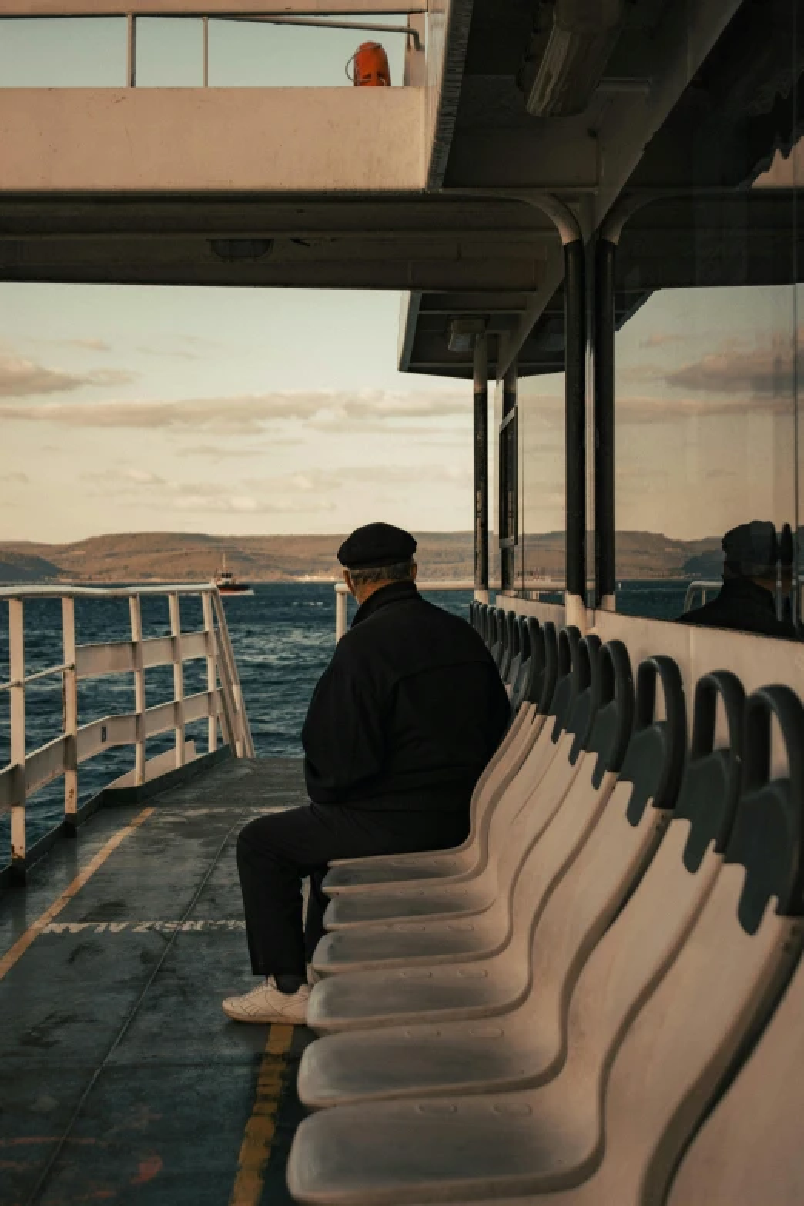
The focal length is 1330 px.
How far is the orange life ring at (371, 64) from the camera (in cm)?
498.4
